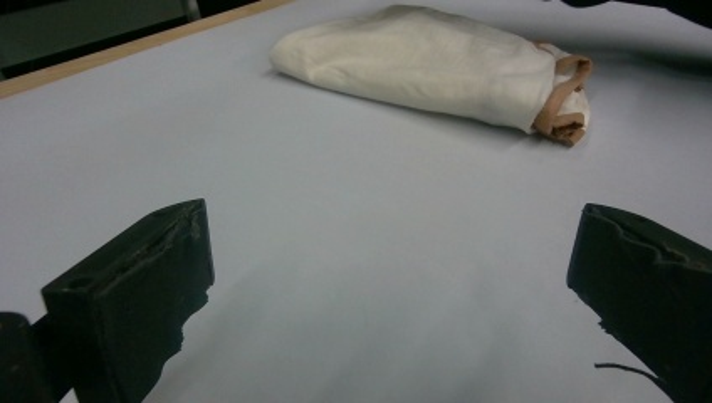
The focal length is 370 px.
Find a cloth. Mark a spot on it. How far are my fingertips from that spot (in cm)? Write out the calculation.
Where the fingertips would meet: at (387, 226), depth ≈ 11.4 cm
Cloth: at (429, 64), depth ≈ 25.1 cm
Forward = object depth − fingertip depth = 25.1 − 11.4 = 13.7 cm
Right of the fingertips ≈ 4.1 cm
Down from the fingertips ≈ -10.2 cm
Total distance = √(forward² + right² + down²) = √(13.7² + 4.1² + (-10.2)²) = 17.6 cm
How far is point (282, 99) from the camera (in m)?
0.27
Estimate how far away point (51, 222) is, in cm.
18.6
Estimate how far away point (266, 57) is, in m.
0.33
